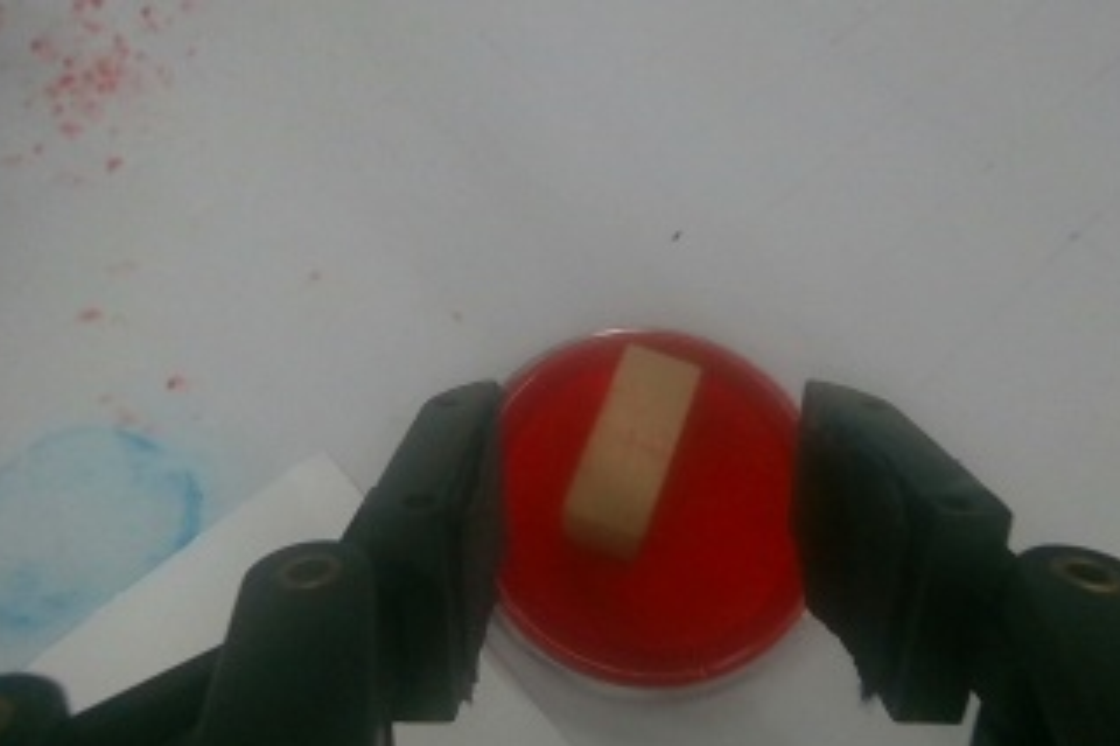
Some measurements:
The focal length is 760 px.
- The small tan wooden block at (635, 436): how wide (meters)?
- Roughly 0.015 m.
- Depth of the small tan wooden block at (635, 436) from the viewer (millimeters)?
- Roughly 139 mm.
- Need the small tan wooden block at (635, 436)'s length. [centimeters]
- Roughly 4.0 cm.
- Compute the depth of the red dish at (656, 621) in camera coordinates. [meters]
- Roughly 0.149 m.
